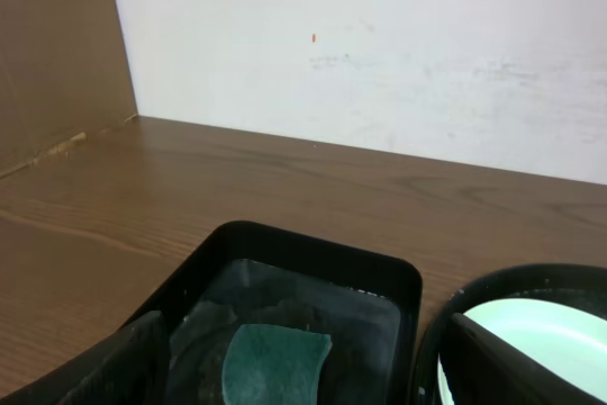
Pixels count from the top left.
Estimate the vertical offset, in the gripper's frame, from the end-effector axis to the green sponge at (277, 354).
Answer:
12.2 cm down.
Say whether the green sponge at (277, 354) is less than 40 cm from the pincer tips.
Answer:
Yes.
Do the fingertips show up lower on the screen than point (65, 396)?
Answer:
No.
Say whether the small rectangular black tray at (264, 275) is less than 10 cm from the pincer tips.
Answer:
No.
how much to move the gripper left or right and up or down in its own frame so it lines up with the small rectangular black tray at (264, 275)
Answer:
3.9 cm to the left, then 14.2 cm down.
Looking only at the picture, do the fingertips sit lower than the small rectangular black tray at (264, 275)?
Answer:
Yes.
